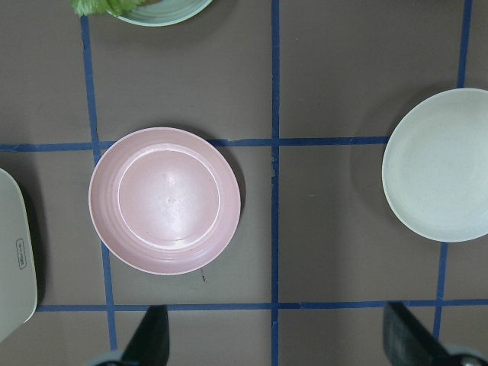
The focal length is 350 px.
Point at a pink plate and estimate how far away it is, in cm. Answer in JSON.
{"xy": [164, 200], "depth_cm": 49.3}
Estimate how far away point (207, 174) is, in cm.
48.6
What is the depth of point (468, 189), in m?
0.486
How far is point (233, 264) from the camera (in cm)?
51.1
